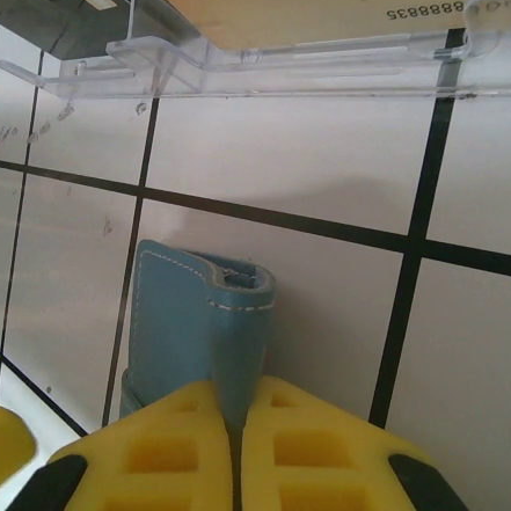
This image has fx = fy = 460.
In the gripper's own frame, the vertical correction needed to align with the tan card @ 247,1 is 3 inches up.
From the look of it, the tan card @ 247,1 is 4 inches from the camera.
